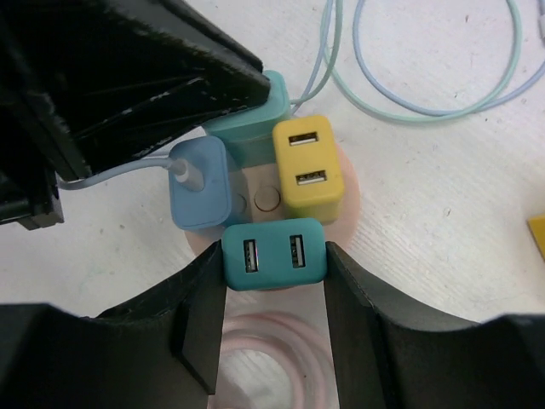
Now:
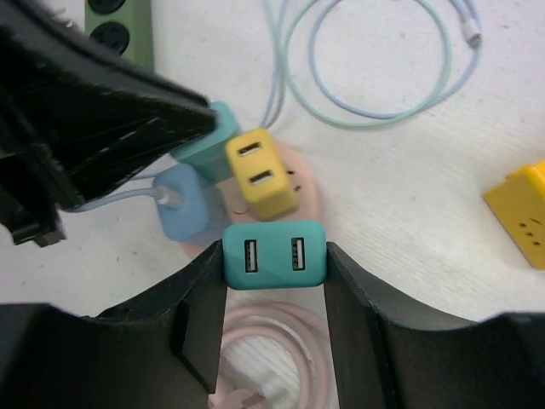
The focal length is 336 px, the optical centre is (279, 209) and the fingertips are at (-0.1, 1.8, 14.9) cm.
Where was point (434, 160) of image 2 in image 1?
[479, 173]
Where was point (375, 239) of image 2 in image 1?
[397, 252]
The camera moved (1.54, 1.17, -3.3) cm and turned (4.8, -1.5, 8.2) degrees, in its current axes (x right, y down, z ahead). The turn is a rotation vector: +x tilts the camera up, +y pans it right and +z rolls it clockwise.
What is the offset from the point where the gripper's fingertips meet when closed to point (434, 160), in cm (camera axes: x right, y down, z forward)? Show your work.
Match in image 1: (479, 173)
Lens distortion: small
With the camera's turn undone = (479, 173) rotated by (-4.8, 1.5, -8.2) degrees = (484, 172)
Disparity in x = 484 - 434 = 50 px
Pixels from centre = 484 - 279 = 205 px
Depth = (focal length * move right - pixels from centre * move ahead) / disparity = (336 * 1.54 - 205 * (-3.3)) / 50 = (517.44 - (-676.5)) / 50 = 1193.94 / 50 = 23.9 cm
Right of the camera = (x - centre x) * depth / focal length = (434 - 279) * 23.9 / 336 = 11.0 cm
Down from the camera = (y - centre y) * depth / focal length = (160 - 209) * 23.9 / 336 = -3.5 cm
Offset = (right, down, depth) - fingertips = (11.0, -3.5, 23.9) - (-0.1, 1.8, 14.9) = (11.1, -5.3, 9.0) cm
Between the fingers? no
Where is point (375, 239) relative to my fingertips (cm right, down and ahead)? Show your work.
Match in image 1: (397, 252)
Lens distortion: small
With the camera's turn undone = (397, 252) rotated by (-4.8, 1.5, -8.2) degrees = (416, 263)
Disparity in x = 416 - 375 = 41 px
Pixels from centre = 416 - 279 = 137 px
Depth = (focal length * move right - pixels from centre * move ahead) / disparity = (336 * 1.54 - 137 * (-3.3)) / 41 = (517.44 - (-452.1)) / 41 = 969.54 / 41 = 23.6 cm
Right of the camera = (x - centre x) * depth / focal length = (375 - 279) * 23.6 / 336 = 6.7 cm
Down from the camera = (y - centre y) * depth / focal length = (239 - 209) * 23.6 / 336 = 2.1 cm
Offset = (right, down, depth) - fingertips = (6.7, 2.1, 23.6) - (-0.1, 1.8, 14.9) = (6.8, 0.3, 8.7) cm
Between the fingers? no
